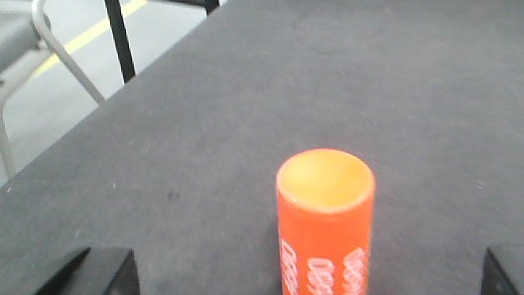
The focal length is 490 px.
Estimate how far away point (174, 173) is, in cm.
33.7
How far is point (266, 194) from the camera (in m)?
0.320
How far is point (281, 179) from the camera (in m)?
0.217
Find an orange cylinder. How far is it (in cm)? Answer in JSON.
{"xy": [325, 187], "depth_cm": 20.9}
